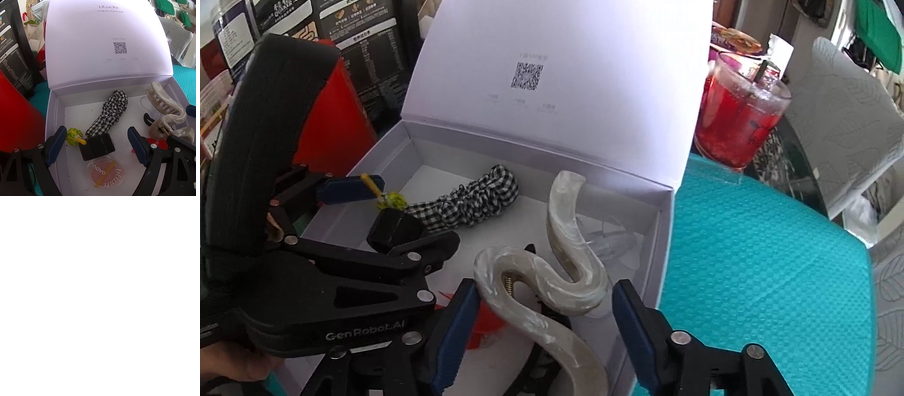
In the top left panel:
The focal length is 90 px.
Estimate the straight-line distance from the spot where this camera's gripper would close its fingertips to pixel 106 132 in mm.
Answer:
19

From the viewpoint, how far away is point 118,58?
12.1cm

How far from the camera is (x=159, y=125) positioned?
0.324 feet

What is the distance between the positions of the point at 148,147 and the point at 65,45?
158 mm

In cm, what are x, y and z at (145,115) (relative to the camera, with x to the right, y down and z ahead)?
(8.2, 3.0, 14.3)

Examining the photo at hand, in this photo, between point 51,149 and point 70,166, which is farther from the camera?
point 70,166

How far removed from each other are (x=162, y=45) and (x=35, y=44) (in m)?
0.267

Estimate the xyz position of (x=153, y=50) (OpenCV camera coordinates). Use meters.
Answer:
(0.093, -0.080, 0.121)

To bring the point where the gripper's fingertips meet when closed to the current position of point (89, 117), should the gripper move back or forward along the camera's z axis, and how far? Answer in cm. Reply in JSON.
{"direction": "forward", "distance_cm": 2.5}

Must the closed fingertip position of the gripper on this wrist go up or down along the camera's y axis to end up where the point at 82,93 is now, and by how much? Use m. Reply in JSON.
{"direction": "up", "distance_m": 0.048}

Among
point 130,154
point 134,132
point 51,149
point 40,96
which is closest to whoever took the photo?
point 51,149

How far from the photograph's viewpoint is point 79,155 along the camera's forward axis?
11.9cm

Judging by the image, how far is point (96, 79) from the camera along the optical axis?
125 mm

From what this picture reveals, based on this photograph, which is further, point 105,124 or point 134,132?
point 105,124

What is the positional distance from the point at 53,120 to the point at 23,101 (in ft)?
0.175

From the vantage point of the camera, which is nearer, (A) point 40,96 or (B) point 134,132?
(B) point 134,132

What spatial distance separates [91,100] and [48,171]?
0.429 ft

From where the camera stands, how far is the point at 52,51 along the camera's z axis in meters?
0.112

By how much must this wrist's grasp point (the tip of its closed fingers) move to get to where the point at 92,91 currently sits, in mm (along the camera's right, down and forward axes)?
(-5, -50, 14)

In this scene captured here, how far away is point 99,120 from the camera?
13.0 cm

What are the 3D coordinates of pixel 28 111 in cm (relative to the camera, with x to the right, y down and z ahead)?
(-10.1, 1.9, 10.7)

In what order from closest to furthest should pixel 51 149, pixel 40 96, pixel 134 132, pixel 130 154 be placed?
pixel 51 149 < pixel 134 132 < pixel 130 154 < pixel 40 96

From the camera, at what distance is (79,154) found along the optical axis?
4.74 inches

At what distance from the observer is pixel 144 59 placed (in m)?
0.123

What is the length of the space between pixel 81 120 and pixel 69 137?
0.043 meters

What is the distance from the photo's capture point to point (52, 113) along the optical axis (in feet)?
0.376

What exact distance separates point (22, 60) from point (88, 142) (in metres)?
0.197
